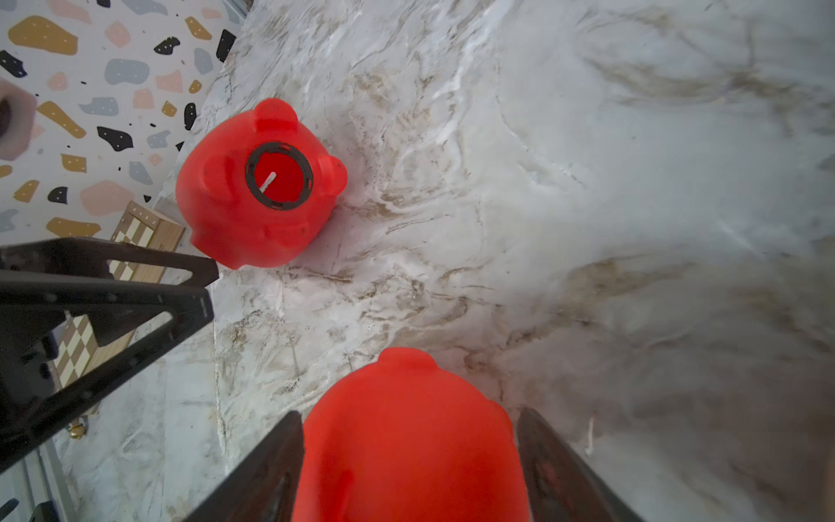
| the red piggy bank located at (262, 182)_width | 11.2 centimetres |
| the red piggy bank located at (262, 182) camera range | 20.9 centimetres |
